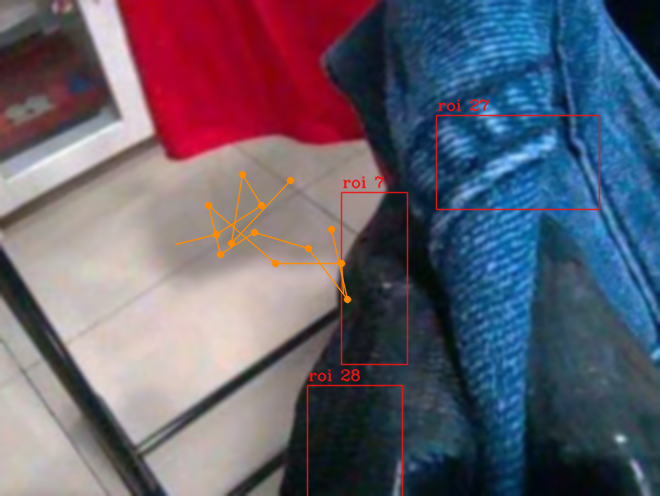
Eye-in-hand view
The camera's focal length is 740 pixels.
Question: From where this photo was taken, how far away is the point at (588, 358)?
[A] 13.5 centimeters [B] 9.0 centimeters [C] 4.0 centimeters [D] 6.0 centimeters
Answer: D

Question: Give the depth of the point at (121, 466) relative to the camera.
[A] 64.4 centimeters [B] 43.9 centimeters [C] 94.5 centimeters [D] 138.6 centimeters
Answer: C

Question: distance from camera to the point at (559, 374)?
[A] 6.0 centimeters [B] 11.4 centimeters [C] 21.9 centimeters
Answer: A

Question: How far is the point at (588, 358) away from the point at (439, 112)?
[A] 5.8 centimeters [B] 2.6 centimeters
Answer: B

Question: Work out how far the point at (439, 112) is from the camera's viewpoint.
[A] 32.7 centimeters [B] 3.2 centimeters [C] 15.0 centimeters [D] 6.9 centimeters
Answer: D

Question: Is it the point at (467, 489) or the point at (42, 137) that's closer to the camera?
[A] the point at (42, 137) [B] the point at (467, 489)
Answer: B

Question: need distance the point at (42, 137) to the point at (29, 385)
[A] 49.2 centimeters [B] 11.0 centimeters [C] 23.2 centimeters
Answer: A

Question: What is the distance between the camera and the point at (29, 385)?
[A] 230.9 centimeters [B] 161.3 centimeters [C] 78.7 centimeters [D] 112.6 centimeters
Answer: D

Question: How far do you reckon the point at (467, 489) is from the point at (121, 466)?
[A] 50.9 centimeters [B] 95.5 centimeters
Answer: B

